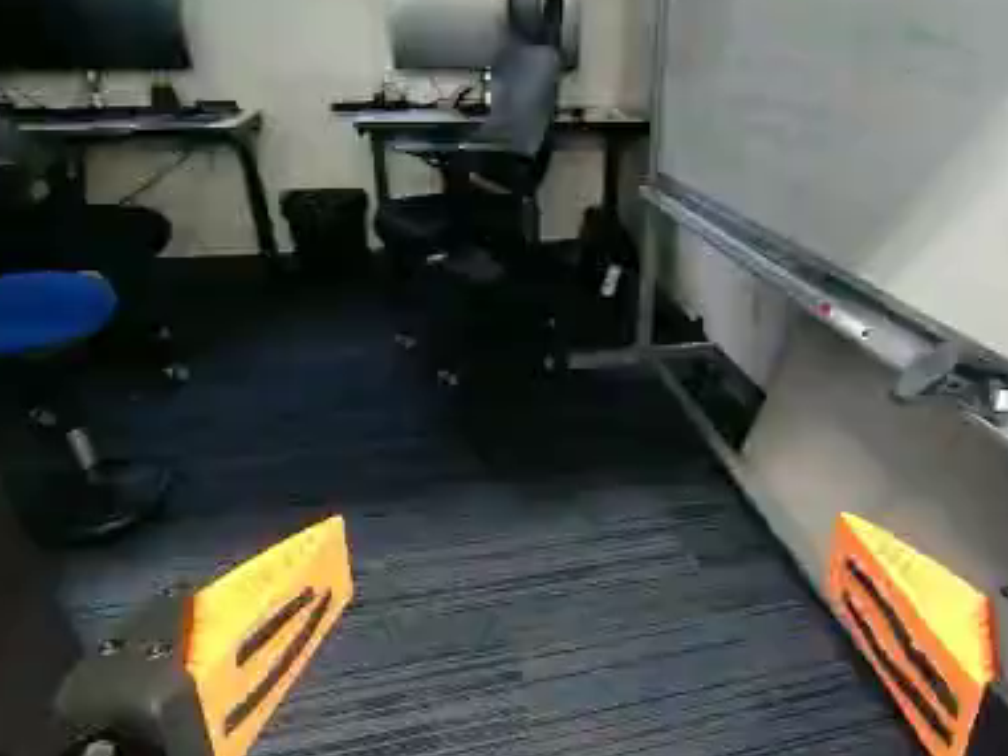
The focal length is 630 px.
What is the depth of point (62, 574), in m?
1.385
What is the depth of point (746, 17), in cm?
134.3
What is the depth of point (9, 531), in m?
0.978
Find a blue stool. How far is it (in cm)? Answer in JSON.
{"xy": [9, 330], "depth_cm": 123.6}
